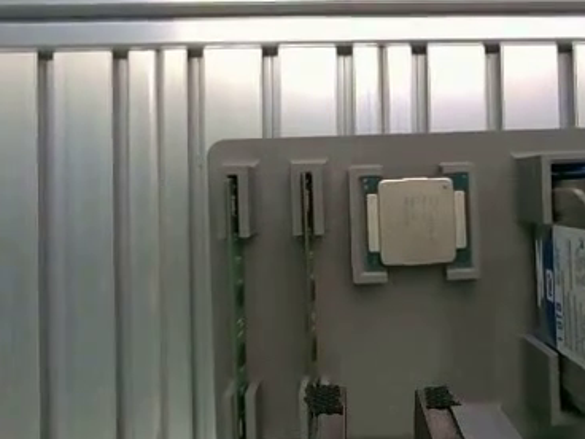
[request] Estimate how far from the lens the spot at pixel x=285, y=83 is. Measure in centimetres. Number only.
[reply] 33.1
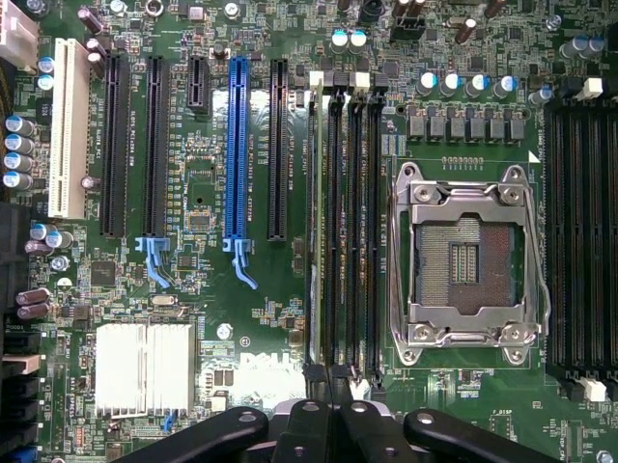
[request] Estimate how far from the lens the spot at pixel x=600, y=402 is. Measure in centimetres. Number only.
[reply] 19.6
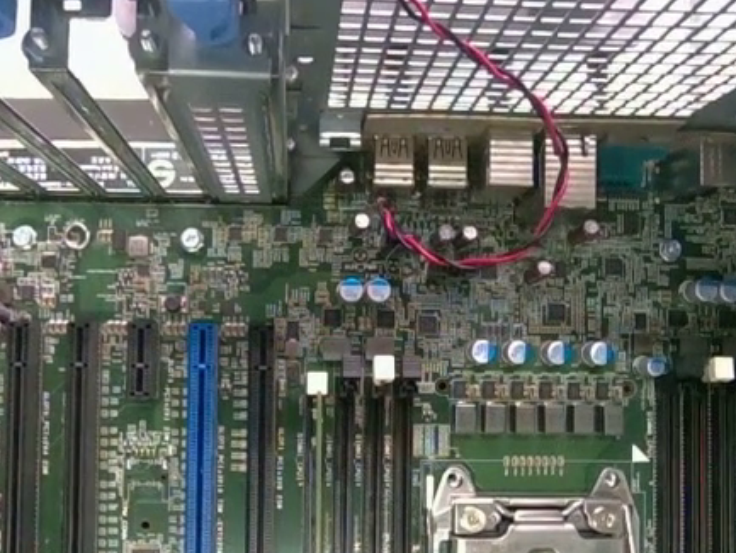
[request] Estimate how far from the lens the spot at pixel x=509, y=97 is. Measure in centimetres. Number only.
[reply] 20.2
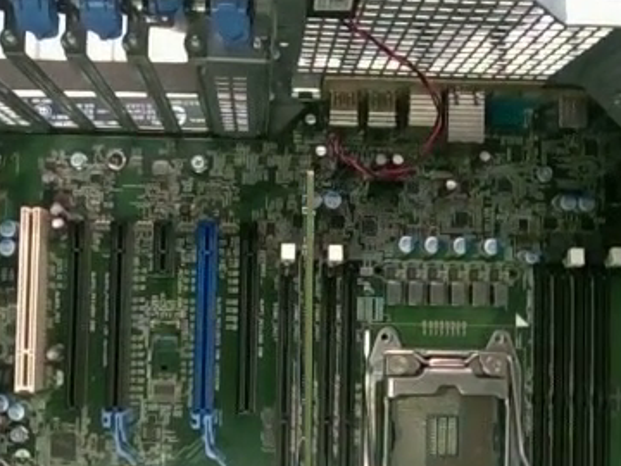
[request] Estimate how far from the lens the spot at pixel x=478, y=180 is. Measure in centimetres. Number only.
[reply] 34.2
